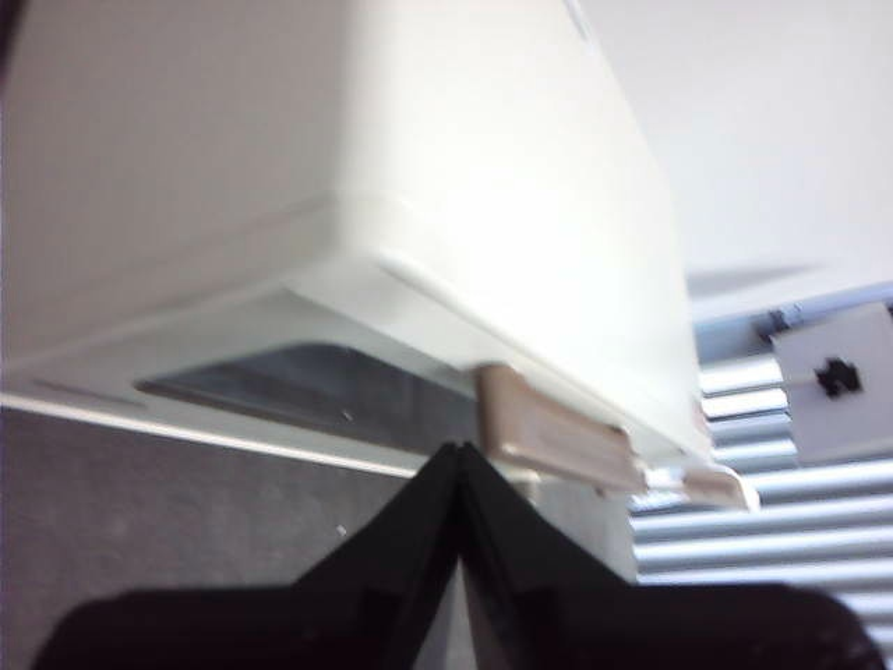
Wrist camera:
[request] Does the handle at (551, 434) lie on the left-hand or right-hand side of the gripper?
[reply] right
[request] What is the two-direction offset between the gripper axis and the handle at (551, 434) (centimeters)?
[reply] right 3.0 cm, then down 3.3 cm
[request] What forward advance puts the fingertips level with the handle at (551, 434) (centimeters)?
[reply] 8.0 cm
